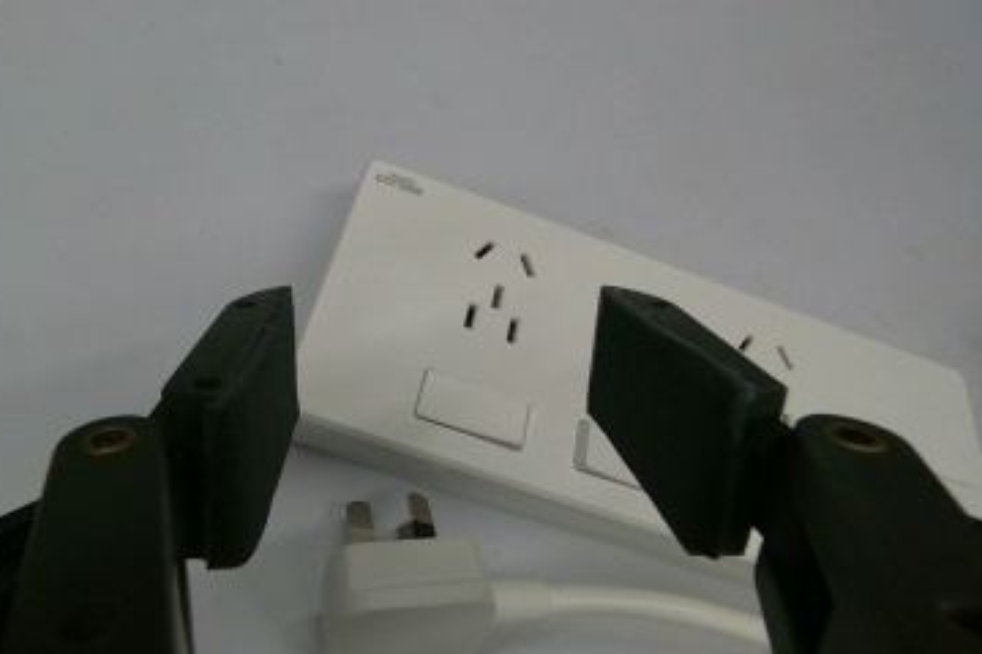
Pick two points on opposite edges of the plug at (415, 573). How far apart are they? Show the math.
Physical span ≈ 3.4 cm
Edges: (328, 573), (484, 573)
Span in pixels = 484 - 328 = 156 px
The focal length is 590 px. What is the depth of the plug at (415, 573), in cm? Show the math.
Depth = focal length · physical span / span in pixels = 590 · 3.4 / 156 = 12.9 cm
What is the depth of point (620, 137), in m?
0.245
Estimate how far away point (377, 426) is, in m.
0.149
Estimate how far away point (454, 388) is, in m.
0.156
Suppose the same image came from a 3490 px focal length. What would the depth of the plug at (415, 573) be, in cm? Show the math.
Depth = focal length · physical span / span in pixels = 3490 · 3.4 / 156 = 76.1 cm
